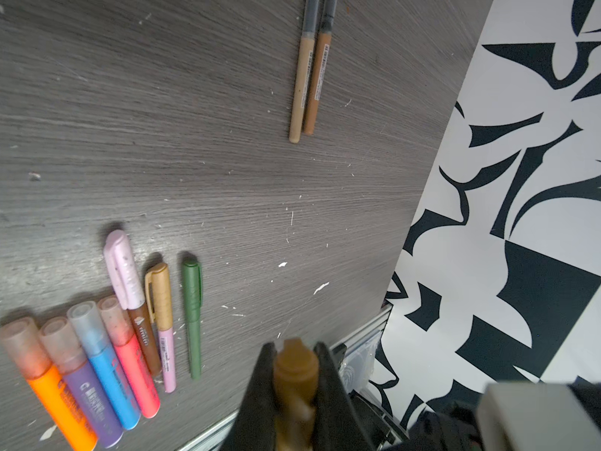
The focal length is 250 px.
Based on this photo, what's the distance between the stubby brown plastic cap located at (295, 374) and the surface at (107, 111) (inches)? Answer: Around 6.6 in.
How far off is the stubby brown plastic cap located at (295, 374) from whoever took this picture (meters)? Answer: Around 0.076 m.
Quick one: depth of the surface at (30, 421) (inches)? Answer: Around 7.1 in.
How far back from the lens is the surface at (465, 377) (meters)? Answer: Around 0.591 m.
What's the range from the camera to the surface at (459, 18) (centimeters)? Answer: Around 38.4 cm.
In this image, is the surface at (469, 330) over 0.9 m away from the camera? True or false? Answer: False.
